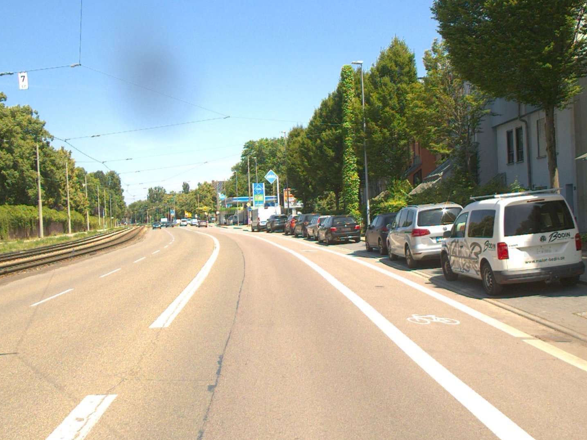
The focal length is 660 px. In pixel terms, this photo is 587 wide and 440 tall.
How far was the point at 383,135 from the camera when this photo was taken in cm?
3869

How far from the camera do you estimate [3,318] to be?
38.7 feet

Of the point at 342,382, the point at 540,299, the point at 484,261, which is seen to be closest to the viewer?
the point at 342,382

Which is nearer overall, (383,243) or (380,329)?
(380,329)

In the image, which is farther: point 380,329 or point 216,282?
point 216,282

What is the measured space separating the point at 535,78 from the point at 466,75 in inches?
85.9

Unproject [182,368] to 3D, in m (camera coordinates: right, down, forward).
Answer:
(-1.17, 1.49, 6.92)

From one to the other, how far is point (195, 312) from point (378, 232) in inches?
590

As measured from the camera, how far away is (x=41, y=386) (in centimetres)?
641

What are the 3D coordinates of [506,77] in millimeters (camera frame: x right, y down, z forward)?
(6741, -4315, 21169)

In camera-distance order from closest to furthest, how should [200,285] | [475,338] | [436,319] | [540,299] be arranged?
1. [475,338]
2. [436,319]
3. [540,299]
4. [200,285]

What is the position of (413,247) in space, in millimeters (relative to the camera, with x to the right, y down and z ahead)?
(3379, 737, 18780)

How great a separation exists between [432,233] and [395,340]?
10.3m

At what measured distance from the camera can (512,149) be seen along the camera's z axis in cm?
3106

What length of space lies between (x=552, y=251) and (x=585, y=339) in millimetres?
3919

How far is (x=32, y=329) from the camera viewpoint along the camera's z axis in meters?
10.1

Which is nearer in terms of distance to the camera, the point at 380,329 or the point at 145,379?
the point at 145,379

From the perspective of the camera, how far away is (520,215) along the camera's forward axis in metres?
14.2

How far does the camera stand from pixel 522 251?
1246 centimetres

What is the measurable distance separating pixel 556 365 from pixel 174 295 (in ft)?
26.3

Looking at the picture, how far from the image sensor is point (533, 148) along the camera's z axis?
1129 inches

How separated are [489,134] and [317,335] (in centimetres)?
2659

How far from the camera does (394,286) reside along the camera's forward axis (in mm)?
14705
